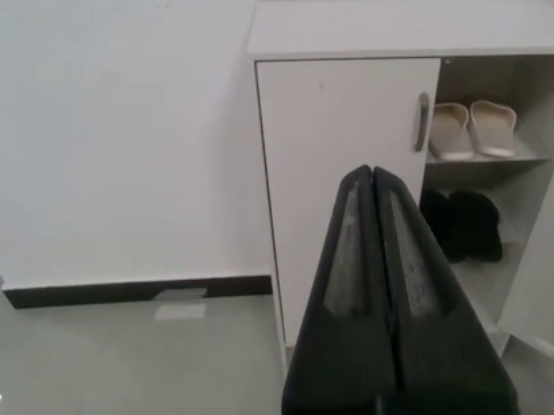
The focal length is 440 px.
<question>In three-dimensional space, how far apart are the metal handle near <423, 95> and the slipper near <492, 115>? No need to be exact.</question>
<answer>Around 0.25 m, point to point.</answer>
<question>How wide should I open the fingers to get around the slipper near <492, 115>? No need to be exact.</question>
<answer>I'd estimate 0.08 m.</answer>
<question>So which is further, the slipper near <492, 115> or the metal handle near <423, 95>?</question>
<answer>That's the slipper.</answer>
